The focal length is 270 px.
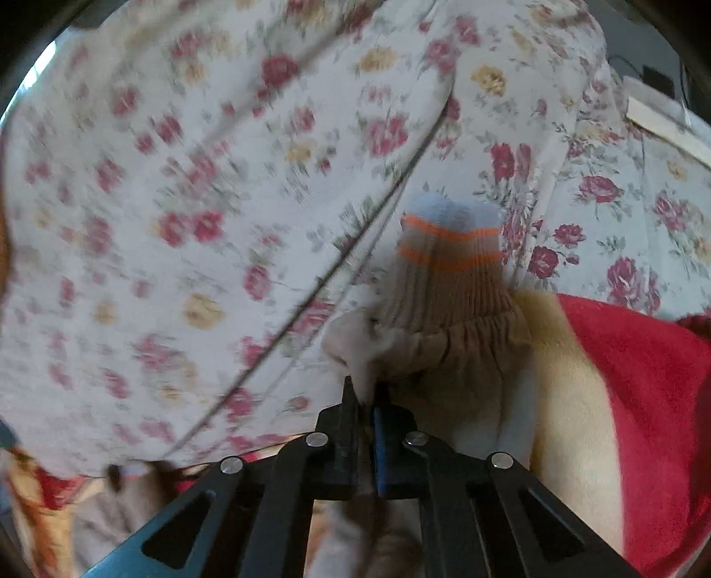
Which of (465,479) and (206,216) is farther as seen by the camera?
(206,216)

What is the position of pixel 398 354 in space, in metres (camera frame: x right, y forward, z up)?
(0.016, 0.109, -0.016)

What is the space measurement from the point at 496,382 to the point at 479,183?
102mm

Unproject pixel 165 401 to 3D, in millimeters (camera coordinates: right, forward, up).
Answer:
(-140, 157, -63)

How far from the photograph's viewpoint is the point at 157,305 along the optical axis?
0.143 meters

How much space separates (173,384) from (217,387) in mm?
37

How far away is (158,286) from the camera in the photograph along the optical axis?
141 mm

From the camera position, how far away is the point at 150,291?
0.465ft

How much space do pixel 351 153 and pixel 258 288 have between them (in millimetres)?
86

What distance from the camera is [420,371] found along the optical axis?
11.7 cm

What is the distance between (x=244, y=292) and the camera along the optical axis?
0.139m

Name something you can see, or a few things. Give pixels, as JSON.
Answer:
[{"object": "box", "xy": [667, 125]}]

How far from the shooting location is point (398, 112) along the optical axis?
0.115 metres

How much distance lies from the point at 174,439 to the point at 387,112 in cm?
26.8

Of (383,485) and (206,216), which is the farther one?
(206,216)

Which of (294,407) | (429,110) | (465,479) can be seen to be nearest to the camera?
(465,479)

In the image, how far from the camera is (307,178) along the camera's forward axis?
127mm

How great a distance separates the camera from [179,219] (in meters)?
0.136
